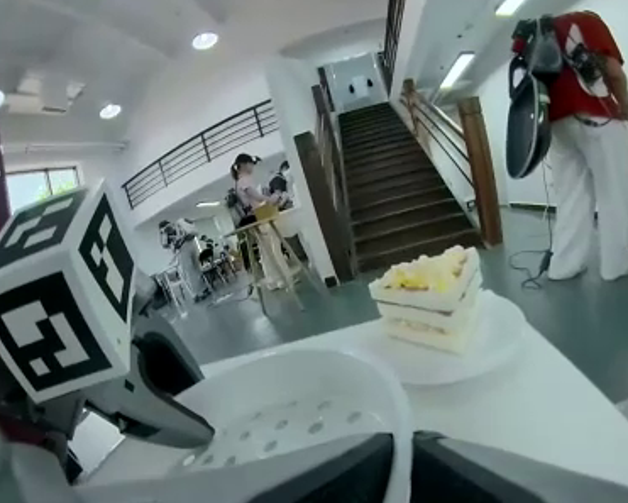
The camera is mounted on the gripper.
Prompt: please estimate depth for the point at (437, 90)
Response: 3.67 metres

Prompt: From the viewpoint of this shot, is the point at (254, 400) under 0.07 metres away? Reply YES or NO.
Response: NO

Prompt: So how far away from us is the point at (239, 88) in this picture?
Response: 5.62 metres

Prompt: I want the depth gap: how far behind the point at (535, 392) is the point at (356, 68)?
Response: 5.35 metres

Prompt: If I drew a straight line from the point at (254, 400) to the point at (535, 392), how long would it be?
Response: 0.20 metres

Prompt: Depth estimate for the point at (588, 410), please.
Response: 0.07 metres

